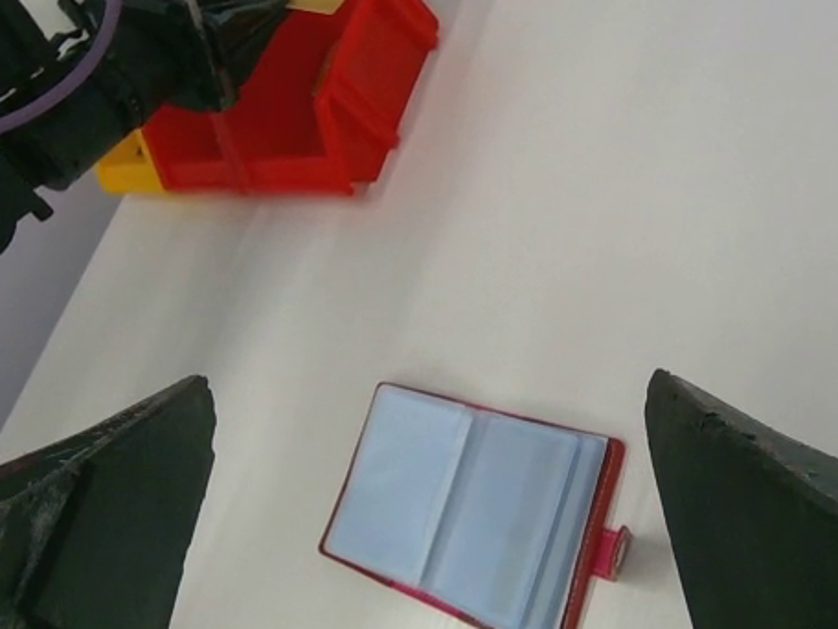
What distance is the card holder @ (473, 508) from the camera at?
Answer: The card holder @ (473, 508) sits about 0.36 m away.
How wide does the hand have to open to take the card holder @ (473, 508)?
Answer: roughly 0.10 m
